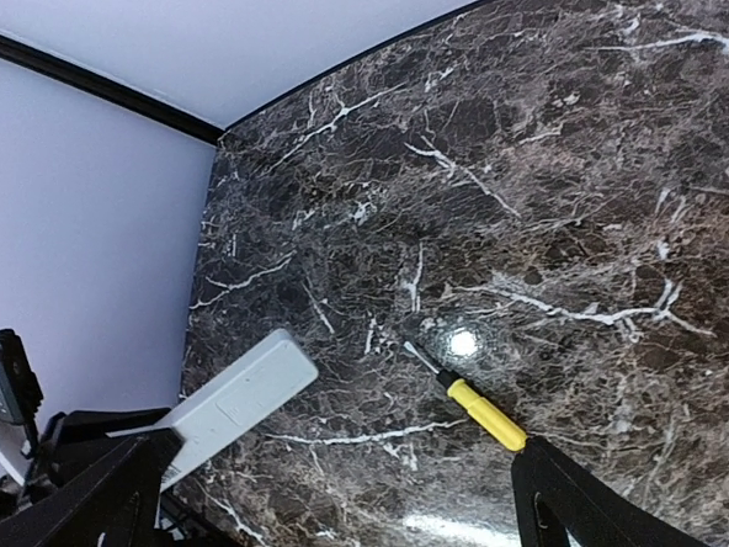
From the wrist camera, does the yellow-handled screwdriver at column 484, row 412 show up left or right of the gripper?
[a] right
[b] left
a
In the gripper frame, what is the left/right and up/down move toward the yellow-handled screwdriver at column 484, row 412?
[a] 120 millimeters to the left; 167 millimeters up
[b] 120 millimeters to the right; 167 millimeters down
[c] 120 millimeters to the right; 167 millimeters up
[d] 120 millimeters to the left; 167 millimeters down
b
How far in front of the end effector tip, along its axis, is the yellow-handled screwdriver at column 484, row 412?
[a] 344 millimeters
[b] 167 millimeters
b
